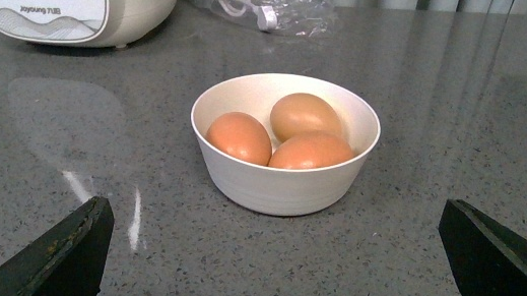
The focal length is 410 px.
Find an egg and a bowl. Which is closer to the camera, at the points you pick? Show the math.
Egg: at (237, 133), depth ≈ 25.0 cm
Bowl: at (263, 189), depth ≈ 22.6 cm
Comparison: 22.6 < 25.0
Closer to the camera: bowl
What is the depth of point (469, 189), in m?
0.273
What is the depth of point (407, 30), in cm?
57.1
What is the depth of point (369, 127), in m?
0.259
